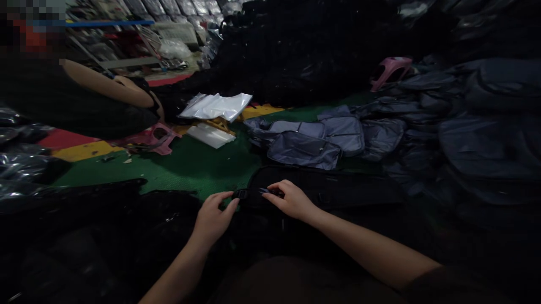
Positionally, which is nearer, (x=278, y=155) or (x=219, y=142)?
(x=278, y=155)

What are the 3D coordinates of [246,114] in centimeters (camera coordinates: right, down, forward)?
(-31.7, -59.5, 154.1)

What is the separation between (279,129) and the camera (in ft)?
3.729

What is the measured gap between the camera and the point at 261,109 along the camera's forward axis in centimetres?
159.1

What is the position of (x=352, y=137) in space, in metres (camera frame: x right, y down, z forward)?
(0.618, -0.167, 1.054)

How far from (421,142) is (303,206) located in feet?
3.851

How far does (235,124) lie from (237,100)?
327mm

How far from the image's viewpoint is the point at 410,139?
97.6cm

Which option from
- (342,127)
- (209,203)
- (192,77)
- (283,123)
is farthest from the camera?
(192,77)

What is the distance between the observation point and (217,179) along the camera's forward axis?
0.982 metres

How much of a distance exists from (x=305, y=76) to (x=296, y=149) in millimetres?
1123

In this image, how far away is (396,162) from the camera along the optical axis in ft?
3.235

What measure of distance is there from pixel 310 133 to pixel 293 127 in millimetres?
177

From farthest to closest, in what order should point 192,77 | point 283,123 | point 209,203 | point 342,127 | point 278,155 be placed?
1. point 192,77
2. point 283,123
3. point 342,127
4. point 278,155
5. point 209,203

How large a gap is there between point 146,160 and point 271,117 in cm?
124.5

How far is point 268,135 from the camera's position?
1026 millimetres

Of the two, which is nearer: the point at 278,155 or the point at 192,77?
the point at 278,155

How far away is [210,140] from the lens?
3.999 ft

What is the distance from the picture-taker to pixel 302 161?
0.912 m

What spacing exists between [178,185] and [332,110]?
1654 millimetres

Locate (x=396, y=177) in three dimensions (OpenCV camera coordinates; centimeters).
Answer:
(86.1, 22.0, 94.2)

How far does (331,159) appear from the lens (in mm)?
897

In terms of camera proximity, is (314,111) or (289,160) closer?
(289,160)
